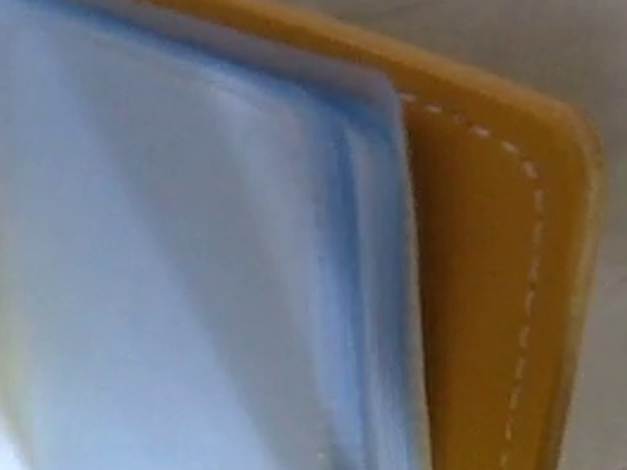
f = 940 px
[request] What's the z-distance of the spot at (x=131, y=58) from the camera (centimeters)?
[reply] 9.9cm
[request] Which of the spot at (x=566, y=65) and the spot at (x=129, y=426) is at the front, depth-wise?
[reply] The spot at (x=566, y=65)
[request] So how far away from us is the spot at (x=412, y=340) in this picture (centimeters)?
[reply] 8.8cm
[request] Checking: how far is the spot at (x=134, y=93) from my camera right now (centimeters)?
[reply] 10.1cm
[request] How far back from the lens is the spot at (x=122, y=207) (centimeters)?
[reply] 11.0cm
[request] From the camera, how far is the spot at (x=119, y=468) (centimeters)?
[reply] 13.3cm
